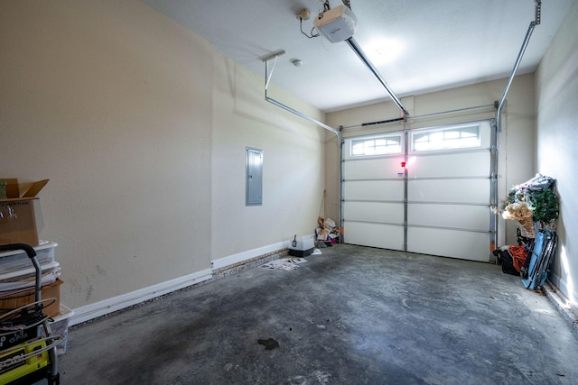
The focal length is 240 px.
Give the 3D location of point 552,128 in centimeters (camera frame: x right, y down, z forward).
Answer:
(333, -81, 310)

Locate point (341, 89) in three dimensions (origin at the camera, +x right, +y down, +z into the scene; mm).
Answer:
(1038, -2023, 4812)

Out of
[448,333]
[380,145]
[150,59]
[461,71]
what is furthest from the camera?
[380,145]

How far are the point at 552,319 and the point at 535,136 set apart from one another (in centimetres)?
301

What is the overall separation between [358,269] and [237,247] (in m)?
1.98

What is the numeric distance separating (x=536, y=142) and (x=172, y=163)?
212 inches

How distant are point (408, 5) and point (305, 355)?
351 cm

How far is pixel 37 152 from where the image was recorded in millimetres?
1970

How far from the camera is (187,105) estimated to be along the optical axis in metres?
3.05

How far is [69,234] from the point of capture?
6.95 ft

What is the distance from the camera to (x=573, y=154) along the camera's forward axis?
2.50 meters

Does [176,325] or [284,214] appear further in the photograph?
[284,214]

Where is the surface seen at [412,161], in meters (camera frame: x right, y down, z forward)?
(2.56, -0.64, 5.08)

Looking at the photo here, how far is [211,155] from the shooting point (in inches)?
134

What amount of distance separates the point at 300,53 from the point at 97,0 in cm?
234

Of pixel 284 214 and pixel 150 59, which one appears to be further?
pixel 284 214

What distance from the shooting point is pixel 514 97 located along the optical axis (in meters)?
4.16

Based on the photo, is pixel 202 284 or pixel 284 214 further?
pixel 284 214

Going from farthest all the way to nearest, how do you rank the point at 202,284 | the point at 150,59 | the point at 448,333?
the point at 202,284 > the point at 150,59 > the point at 448,333

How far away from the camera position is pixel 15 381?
3.48 ft

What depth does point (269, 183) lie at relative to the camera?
14.8 ft

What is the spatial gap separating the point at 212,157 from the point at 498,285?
168 inches

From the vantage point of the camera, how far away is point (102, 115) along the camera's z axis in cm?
232
